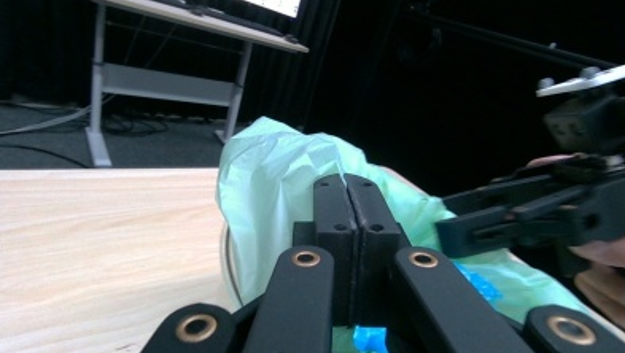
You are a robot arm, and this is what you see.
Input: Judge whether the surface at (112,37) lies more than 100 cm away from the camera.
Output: Yes
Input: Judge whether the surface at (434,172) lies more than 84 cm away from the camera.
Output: Yes
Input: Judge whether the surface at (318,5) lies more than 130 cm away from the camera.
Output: Yes
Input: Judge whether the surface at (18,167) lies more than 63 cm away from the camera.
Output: Yes
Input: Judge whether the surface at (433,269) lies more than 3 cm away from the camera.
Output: Yes
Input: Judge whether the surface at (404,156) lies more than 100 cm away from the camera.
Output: Yes
